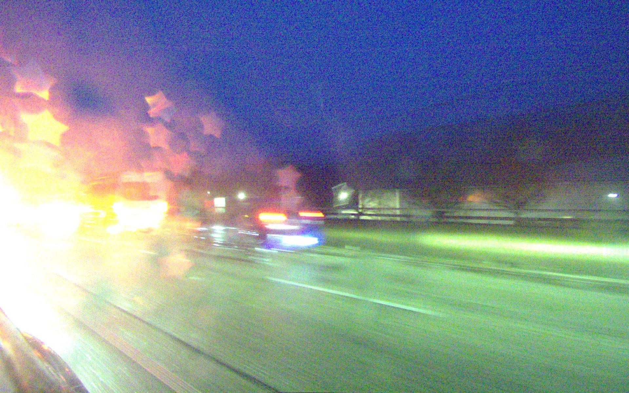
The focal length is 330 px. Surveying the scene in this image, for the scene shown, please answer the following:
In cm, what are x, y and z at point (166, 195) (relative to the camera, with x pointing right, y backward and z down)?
(-607, -1386, -2)

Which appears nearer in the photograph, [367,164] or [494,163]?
[494,163]

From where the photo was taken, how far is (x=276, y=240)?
7080 mm

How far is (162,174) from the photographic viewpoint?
13.8m

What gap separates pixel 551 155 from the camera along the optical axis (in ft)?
90.0

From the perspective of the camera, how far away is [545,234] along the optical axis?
6.25m

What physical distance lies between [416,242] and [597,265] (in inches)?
129

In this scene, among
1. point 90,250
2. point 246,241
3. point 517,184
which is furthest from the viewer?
point 517,184

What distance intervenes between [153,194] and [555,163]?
102ft

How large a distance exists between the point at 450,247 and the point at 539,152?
1064 inches

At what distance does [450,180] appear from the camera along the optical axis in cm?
3532

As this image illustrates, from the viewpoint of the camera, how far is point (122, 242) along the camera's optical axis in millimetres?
12560

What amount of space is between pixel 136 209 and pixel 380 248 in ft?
32.3

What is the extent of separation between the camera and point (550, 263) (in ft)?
20.0

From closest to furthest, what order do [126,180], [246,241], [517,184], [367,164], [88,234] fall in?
[246,241] < [126,180] < [88,234] < [517,184] < [367,164]

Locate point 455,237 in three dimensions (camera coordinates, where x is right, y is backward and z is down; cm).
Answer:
(325, -728, 92)

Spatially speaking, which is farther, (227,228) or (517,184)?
(517,184)

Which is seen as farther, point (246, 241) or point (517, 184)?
point (517, 184)

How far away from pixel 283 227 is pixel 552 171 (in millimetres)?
29964

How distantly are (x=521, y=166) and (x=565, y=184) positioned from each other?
28599 mm

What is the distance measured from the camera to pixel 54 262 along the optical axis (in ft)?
28.1

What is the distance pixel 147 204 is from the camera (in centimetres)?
1308

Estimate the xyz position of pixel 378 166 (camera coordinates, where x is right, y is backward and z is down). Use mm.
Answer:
(9244, -44088, -3774)
